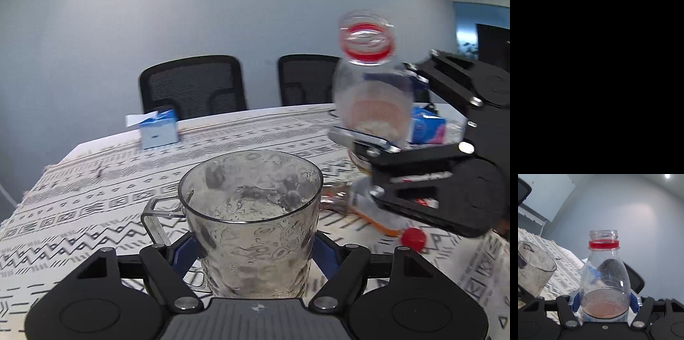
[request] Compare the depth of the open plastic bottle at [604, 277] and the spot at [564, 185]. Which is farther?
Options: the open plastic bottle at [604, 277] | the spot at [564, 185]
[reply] the spot at [564, 185]
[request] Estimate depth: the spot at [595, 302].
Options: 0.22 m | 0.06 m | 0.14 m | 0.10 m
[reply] 0.10 m
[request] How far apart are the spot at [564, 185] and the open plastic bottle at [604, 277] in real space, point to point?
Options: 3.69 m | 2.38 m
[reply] 2.38 m
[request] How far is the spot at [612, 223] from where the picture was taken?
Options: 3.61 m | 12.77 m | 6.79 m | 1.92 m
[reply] 1.92 m
